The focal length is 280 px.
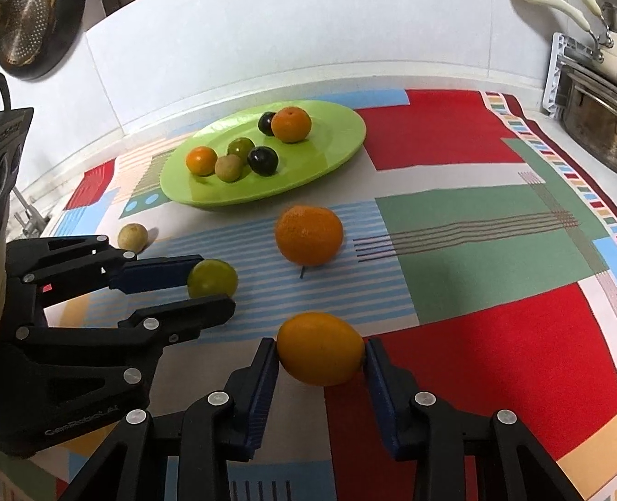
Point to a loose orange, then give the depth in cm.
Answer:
[310, 236], 15.4 cm

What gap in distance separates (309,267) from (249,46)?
319 mm

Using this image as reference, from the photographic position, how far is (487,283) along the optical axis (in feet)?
0.485

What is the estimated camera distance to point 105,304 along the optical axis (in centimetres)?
18.5

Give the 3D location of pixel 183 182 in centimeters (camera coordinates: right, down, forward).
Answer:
(-12.2, -6.8, 25.3)

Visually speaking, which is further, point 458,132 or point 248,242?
point 458,132

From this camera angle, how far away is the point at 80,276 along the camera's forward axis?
0.366ft

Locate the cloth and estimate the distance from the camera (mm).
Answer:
[478, 238], 172 mm

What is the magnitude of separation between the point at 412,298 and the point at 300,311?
0.064 metres

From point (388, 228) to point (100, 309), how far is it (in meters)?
0.235

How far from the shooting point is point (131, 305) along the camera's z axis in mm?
180

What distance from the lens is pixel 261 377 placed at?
0.289 feet

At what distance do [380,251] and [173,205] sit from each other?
20.0 cm

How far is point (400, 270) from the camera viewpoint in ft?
0.541

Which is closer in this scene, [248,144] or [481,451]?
[481,451]

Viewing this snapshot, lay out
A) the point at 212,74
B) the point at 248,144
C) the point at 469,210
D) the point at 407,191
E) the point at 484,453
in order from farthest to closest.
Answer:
the point at 212,74, the point at 248,144, the point at 407,191, the point at 469,210, the point at 484,453

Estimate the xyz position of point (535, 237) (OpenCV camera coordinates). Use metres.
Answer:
(0.171, -0.013, 0.164)

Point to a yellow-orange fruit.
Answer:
[320,349]

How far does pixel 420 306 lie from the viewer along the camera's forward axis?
14.6cm

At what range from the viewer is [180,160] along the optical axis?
0.945 feet
